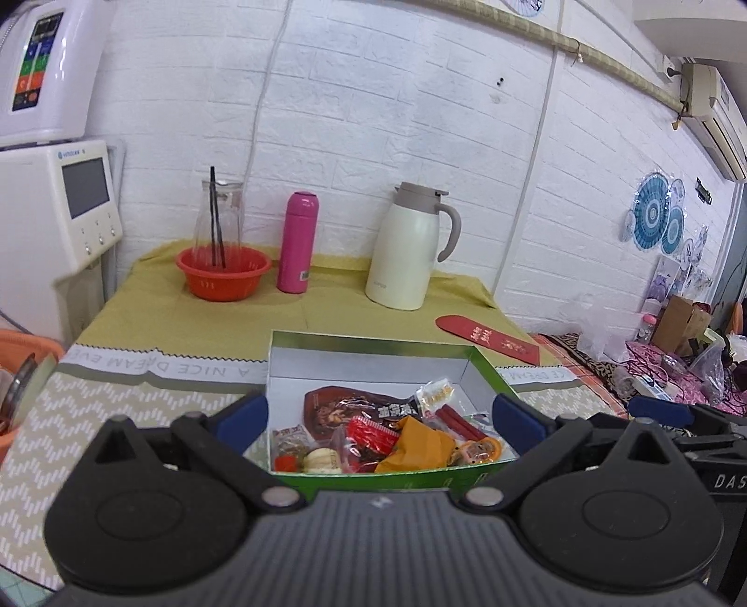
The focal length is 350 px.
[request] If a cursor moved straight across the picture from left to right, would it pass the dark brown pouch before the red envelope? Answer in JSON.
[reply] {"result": "yes"}
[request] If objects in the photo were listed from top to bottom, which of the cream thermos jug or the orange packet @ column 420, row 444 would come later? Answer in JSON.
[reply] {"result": "the orange packet"}
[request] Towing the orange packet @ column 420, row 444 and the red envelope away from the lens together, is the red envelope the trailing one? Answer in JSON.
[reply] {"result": "no"}
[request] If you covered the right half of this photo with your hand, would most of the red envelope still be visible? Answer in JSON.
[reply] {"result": "no"}
